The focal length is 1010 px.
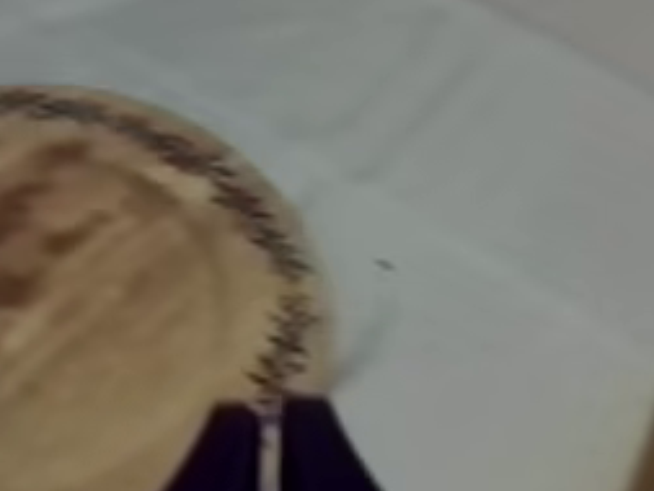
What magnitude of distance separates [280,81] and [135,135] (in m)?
0.10

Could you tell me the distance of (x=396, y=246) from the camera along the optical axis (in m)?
0.53

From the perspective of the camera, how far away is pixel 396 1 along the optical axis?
65.7 cm

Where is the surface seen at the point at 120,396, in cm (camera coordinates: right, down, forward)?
(-9.3, 6.9, 44.5)

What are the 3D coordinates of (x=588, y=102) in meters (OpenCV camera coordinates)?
(0.168, -0.092, 0.630)

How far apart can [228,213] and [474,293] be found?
133mm

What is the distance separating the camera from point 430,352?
0.49 m

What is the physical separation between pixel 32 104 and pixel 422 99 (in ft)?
0.76

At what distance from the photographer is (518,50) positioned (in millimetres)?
649

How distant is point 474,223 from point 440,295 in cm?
5.6

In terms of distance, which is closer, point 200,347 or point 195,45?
point 200,347

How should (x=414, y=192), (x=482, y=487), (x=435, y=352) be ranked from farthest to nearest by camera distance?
1. (x=414, y=192)
2. (x=435, y=352)
3. (x=482, y=487)

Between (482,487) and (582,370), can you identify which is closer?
(482,487)

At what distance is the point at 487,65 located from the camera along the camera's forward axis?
24.92 inches

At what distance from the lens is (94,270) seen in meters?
0.49

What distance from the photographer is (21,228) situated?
493 millimetres

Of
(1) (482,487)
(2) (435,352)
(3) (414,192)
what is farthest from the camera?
(3) (414,192)

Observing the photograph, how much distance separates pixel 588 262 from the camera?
1.791 feet

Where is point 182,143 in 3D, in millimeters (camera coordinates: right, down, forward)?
(-78, -55, 541)

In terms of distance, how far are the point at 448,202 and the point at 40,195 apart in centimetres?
22.1

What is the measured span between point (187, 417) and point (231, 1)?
29.8cm

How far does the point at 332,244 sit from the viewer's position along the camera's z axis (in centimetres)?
52.4
